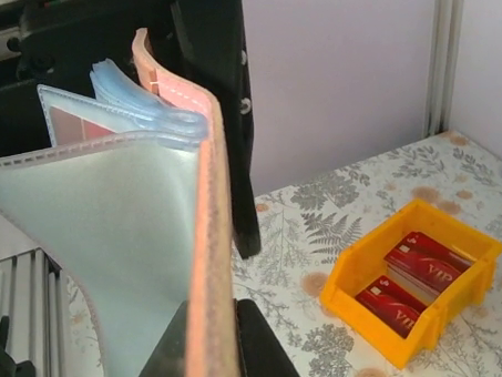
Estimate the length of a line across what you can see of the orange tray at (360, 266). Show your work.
Real size ≈ 18.1 cm
Edges: (362, 335), (458, 221)
Size in pixels = sqrt((458 - 362)^2 + (335 - 221)^2) = 149 px
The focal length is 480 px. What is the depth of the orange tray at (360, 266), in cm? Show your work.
Depth = focal length * real size / size in pixels = 480 * 18.1 / 149 = 58.3 cm
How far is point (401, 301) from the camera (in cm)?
57.9
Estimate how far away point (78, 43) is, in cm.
15.1
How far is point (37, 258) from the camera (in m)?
0.752
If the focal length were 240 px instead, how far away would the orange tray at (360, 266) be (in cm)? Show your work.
Depth = focal length * real size / size in pixels = 240 * 18.1 / 149 = 29.2 cm
